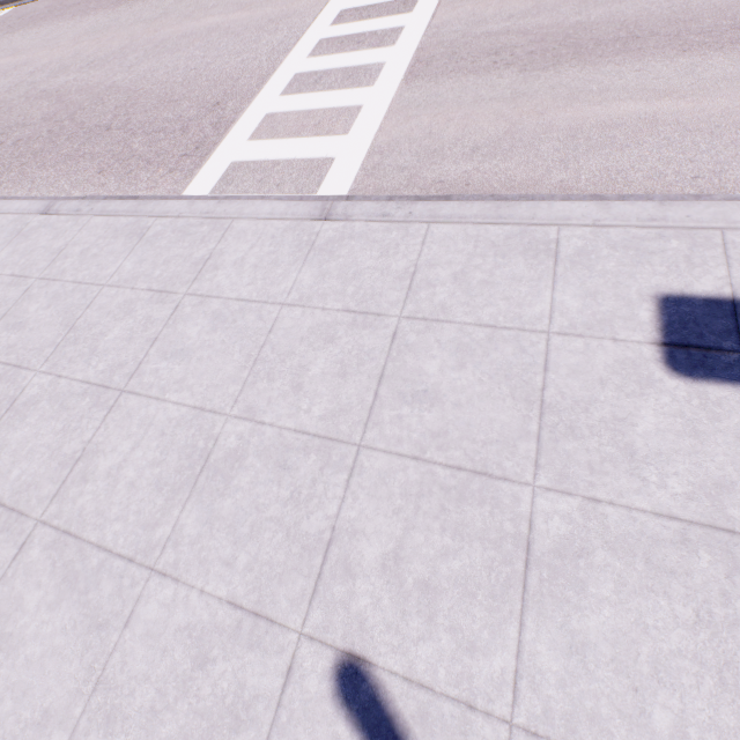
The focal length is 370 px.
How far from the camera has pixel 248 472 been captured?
2953 millimetres

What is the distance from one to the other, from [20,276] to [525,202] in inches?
261

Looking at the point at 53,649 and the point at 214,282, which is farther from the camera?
the point at 214,282

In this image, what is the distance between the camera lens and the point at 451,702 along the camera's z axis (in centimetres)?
202

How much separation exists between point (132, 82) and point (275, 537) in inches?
456

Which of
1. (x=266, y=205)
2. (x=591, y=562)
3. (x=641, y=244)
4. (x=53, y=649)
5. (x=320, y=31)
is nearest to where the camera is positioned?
(x=591, y=562)

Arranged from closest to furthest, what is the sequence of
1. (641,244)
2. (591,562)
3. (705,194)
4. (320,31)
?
(591,562) → (641,244) → (705,194) → (320,31)

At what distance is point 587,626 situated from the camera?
205cm

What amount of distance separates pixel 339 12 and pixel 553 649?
38.3 feet

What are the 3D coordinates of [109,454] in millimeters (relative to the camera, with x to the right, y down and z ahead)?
(-2345, 764, 3328)

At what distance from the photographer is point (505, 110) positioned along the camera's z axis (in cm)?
511

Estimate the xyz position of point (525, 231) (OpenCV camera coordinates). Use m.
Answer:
(1.51, -1.34, 3.58)

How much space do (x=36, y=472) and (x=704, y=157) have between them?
290 inches

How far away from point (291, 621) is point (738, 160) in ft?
19.3

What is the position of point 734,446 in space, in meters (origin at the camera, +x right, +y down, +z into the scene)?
(2.29, 0.48, 2.33)

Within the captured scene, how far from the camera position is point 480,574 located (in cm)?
228

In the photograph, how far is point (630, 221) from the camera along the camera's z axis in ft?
11.0

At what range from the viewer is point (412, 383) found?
3033 mm

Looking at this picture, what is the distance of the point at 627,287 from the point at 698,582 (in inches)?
83.8

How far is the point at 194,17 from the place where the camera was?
1067cm

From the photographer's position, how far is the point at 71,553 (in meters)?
2.93

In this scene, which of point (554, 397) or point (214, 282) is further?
point (214, 282)

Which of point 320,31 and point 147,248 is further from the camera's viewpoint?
point 320,31
